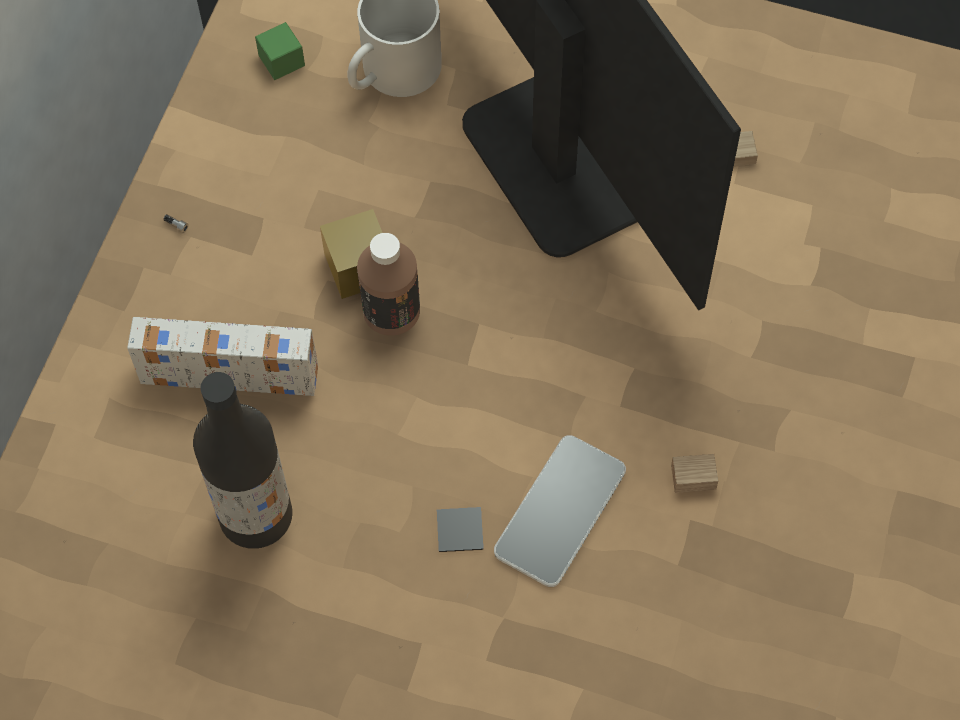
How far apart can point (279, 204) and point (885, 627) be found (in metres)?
0.80

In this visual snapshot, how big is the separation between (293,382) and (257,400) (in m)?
0.05

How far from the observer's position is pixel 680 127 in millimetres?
1807

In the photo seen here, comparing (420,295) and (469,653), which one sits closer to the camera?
(469,653)

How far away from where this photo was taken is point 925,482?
78.72 inches

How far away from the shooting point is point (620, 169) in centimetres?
201.7

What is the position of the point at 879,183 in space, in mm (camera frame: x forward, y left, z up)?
(2160, -445, 197)

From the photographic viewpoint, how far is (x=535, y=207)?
2.14 metres

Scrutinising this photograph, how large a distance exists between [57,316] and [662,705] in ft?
3.38

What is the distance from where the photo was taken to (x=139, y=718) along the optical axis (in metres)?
1.90

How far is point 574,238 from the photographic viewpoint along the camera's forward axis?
6.957ft

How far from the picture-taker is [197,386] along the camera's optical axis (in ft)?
6.73

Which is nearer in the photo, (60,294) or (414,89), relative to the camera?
(414,89)

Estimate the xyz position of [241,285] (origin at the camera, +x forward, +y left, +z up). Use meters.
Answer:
(2.110, 0.259, 0.081)

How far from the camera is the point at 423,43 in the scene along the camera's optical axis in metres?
2.14

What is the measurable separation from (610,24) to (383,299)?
0.38m

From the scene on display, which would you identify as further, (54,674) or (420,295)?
(420,295)
